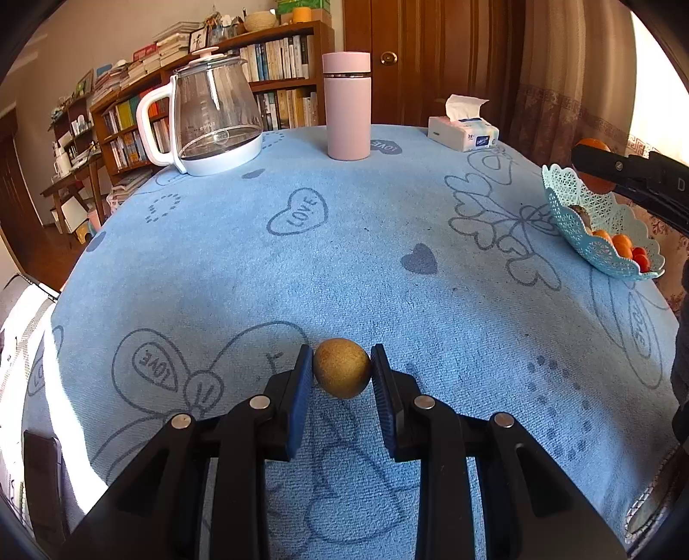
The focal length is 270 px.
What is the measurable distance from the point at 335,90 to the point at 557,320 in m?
0.357

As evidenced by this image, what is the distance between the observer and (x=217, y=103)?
11.69 inches

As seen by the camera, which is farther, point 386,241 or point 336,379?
point 386,241

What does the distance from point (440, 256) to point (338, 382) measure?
5.75 inches

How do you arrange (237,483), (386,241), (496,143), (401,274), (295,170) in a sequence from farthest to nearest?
1. (496,143)
2. (295,170)
3. (386,241)
4. (401,274)
5. (237,483)

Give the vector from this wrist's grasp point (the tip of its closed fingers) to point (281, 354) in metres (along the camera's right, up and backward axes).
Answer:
(-0.036, -0.007, -0.021)

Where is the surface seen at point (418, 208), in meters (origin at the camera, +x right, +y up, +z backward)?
(0.079, 0.079, -0.260)

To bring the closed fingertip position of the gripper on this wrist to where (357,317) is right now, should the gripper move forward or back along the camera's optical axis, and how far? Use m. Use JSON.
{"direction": "forward", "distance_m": 0.040}

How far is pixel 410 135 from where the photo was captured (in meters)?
0.446

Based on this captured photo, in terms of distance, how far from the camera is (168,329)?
160 mm

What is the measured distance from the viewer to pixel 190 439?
2.26 inches

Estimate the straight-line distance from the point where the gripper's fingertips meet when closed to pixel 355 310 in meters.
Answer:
0.048

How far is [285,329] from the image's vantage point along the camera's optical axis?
0.534 ft

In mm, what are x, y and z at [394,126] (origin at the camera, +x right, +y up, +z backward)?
(111, 333, -482)

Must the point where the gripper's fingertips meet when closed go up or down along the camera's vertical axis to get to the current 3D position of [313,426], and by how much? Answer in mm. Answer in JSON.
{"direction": "down", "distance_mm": 37}

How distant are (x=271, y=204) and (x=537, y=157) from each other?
0.992 m

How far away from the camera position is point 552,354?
5.49 inches

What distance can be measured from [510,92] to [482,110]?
18.7cm

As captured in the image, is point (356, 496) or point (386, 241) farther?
point (386, 241)

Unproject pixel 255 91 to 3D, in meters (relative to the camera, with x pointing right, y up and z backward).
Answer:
(-0.388, 0.860, -0.911)

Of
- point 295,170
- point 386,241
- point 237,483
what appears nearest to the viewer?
point 237,483

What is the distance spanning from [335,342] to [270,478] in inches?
2.99

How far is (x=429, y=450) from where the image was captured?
58 mm

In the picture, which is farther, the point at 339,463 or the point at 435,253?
the point at 435,253

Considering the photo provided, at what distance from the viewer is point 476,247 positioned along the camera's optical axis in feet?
0.715

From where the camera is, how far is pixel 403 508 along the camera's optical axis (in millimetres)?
87

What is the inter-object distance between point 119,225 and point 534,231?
50.6 centimetres
